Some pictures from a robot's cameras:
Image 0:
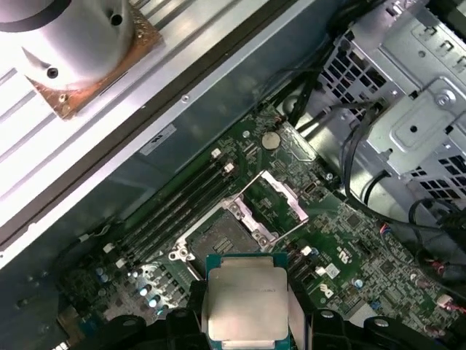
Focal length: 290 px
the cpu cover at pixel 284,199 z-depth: 31 centimetres
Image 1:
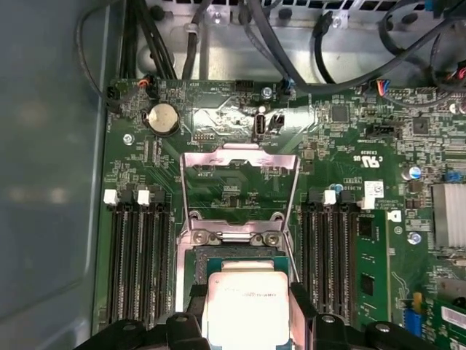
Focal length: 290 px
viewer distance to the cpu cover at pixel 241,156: 14 centimetres
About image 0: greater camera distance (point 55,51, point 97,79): point 97,79
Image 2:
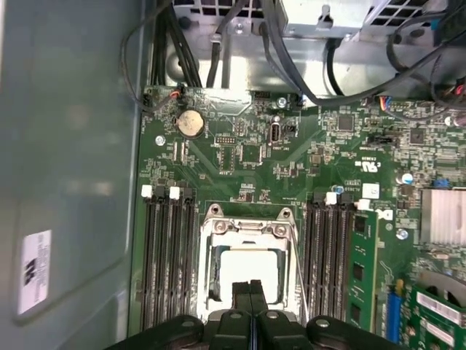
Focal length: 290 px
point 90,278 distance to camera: 16 centimetres
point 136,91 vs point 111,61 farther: point 136,91
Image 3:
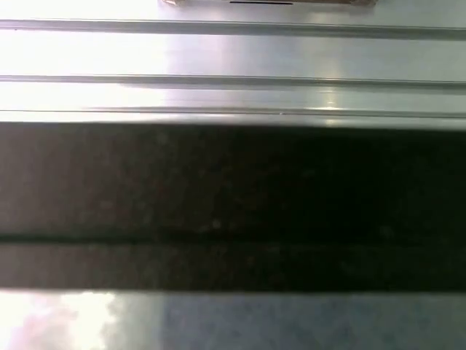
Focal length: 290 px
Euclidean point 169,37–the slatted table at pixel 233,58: 5 centimetres
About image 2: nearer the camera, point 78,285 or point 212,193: point 78,285
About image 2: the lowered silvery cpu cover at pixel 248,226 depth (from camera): 22 centimetres
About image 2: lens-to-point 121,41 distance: 19 centimetres
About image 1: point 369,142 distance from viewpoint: 20 centimetres
